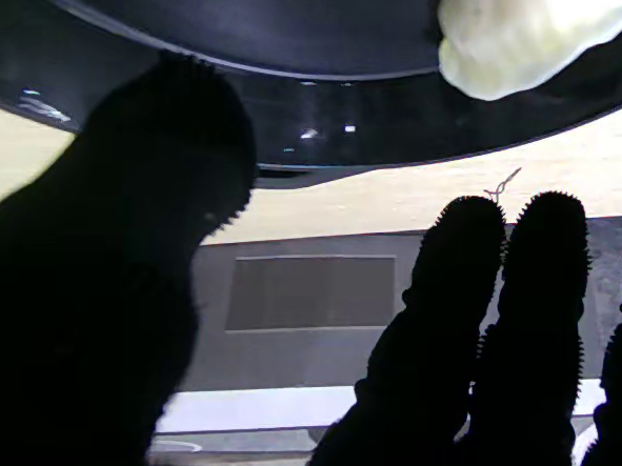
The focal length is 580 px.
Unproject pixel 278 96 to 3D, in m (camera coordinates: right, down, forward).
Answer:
(-0.011, -0.050, 0.214)

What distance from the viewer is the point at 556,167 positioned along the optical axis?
0.31 metres

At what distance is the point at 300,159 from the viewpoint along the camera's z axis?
218mm

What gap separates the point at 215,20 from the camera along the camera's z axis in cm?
18.5

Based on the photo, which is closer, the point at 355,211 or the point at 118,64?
the point at 118,64

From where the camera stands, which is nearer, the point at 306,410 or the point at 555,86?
the point at 555,86

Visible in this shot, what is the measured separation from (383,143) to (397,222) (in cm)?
20.0

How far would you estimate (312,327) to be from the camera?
441mm

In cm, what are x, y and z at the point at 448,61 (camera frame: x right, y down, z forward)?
(4.4, -5.5, 17.7)

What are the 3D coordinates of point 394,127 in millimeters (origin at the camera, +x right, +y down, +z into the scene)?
(32, -40, 217)

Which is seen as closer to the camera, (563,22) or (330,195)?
(563,22)

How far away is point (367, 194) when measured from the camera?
354 mm

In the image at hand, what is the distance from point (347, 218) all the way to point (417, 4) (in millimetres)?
231

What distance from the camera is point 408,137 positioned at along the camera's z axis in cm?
21.7

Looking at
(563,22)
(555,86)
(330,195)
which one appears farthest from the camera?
(330,195)

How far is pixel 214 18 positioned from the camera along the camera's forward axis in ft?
0.61

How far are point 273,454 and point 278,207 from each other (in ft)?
0.58

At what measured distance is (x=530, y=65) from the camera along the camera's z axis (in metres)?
0.16

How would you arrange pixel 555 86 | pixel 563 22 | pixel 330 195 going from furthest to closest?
1. pixel 330 195
2. pixel 555 86
3. pixel 563 22

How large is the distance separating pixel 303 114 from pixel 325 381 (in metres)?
0.26

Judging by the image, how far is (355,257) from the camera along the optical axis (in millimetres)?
453

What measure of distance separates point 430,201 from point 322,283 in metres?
0.12
